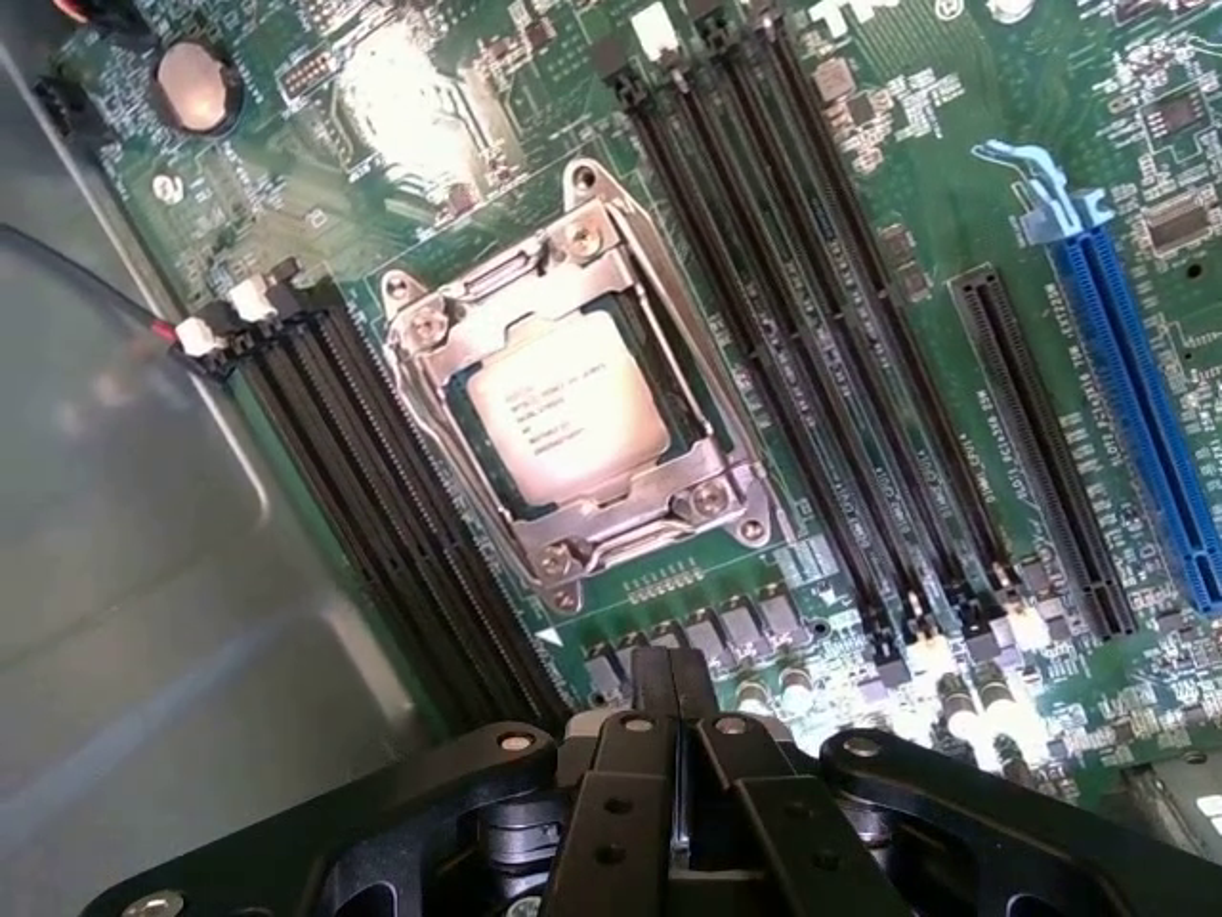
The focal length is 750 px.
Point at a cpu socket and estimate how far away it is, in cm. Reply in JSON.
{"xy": [566, 383], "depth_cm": 18.5}
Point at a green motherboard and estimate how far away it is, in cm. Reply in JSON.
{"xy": [405, 138], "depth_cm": 18.5}
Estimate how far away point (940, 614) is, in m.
0.181
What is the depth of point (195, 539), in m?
0.192
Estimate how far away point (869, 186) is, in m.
0.165
